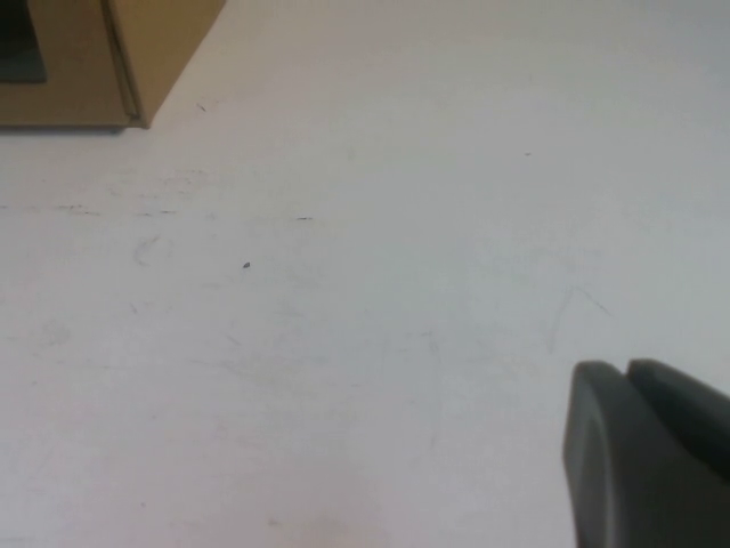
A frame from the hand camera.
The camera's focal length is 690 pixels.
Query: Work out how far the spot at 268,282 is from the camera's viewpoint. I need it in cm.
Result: The camera is separated from the spot at 268,282 by 33.7cm.
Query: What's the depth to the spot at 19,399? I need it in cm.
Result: In this image, the depth of the spot at 19,399 is roughly 28.7cm.
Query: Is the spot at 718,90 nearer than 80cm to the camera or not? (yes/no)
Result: Yes.
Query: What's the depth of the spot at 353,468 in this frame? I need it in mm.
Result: The spot at 353,468 lies at roughly 254mm from the camera.
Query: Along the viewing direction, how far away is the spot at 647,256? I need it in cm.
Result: Along the camera's viewing axis, the spot at 647,256 is 34.0cm out.
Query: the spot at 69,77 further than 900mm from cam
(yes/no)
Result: No.
